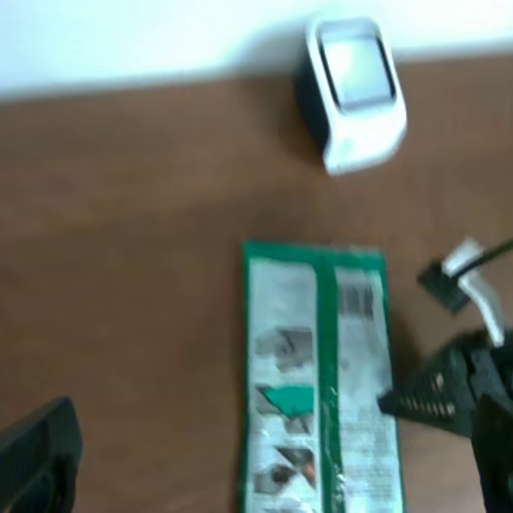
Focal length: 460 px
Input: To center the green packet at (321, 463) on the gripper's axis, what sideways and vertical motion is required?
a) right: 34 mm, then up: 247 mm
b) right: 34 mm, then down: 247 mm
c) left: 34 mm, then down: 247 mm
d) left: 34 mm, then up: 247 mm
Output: b
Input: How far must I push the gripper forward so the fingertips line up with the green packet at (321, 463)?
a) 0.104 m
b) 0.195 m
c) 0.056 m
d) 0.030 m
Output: b
